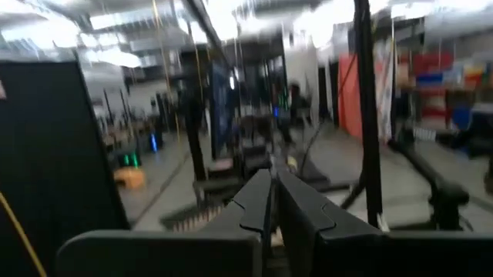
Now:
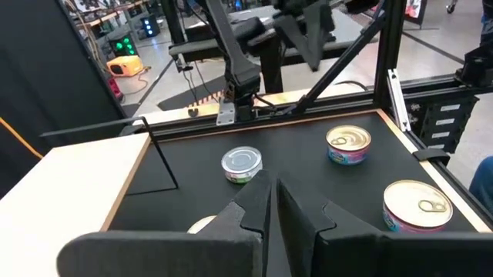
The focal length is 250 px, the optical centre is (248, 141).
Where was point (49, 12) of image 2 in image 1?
[87, 145]
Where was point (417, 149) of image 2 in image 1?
out of view
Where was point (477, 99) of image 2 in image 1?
hidden
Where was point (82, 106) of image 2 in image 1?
[91, 226]
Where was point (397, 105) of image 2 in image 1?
hidden
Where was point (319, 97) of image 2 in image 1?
hidden
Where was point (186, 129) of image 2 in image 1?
hidden
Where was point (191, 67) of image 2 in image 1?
[207, 197]
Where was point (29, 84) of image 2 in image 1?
[51, 206]
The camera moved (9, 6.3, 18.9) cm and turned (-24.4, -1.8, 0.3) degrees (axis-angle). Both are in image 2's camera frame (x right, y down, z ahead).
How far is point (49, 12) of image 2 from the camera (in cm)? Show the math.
In image 1: (87, 145)
Lens distortion: small
With the camera's turn undone = (87, 145) rotated by (24.4, 1.8, -0.3) degrees = (84, 34)
Parallax in x = 84 - 49 = 35 px
Pixels from centre = 84 - 248 = -164 px
Depth = (focal length × move right - pixels from centre × move ahead) / parallax = (250 × 9 - (-164) × 18.9) / 35 = (2250 - (-3099.6)) / 35 = 5349.6 / 35 = 152.8 cm
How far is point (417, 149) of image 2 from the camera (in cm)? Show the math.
In image 1: out of view, so can't triangulate
Estimated depth ≈ 53.1 cm
